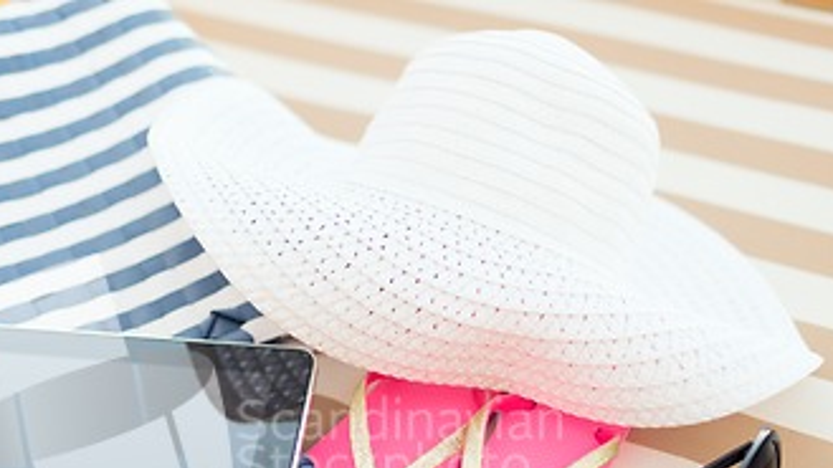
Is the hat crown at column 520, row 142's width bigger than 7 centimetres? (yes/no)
yes
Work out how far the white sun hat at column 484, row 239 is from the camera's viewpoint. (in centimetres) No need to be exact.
Somewhere near 94 centimetres.
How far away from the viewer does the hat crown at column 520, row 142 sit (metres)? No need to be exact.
The hat crown at column 520, row 142 sits about 0.96 metres away.
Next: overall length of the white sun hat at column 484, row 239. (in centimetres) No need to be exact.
39 centimetres, roughly.
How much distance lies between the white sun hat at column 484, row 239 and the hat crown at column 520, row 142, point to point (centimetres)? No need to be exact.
Close to 6 centimetres.
